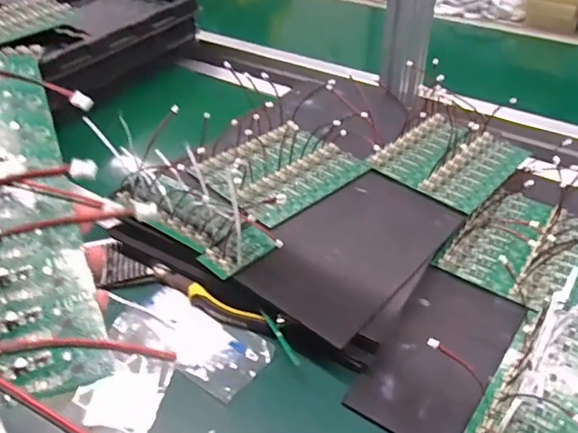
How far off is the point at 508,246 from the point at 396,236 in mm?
149

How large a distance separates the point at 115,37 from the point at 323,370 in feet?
2.301

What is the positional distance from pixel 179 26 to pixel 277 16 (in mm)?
551

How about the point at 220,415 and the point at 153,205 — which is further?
the point at 153,205

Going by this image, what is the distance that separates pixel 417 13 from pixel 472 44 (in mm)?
581

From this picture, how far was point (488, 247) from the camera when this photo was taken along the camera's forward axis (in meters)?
0.622

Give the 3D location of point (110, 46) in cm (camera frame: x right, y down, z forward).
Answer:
(-31.4, -29.9, 88.4)

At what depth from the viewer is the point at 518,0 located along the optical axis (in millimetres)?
1243

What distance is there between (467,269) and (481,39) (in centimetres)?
90.0

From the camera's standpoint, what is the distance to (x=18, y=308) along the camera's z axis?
239 millimetres

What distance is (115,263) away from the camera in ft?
2.027

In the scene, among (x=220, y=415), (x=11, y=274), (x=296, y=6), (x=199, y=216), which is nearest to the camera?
(x=11, y=274)

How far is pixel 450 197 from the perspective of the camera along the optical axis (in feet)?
2.123

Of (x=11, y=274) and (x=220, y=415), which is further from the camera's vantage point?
(x=220, y=415)

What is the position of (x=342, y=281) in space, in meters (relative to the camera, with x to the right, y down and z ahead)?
(0.057, 0.069, 0.538)

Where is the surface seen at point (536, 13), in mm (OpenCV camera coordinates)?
(578, -474, 1178)

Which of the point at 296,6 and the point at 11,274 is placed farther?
the point at 296,6

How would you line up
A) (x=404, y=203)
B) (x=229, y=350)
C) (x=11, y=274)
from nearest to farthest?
(x=11, y=274) → (x=229, y=350) → (x=404, y=203)

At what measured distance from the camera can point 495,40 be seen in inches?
50.13

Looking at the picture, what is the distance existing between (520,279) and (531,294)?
0.022m

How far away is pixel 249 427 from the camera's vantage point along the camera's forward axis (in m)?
0.459

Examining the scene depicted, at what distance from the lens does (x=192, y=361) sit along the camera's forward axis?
507 millimetres

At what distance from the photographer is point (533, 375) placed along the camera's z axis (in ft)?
1.413
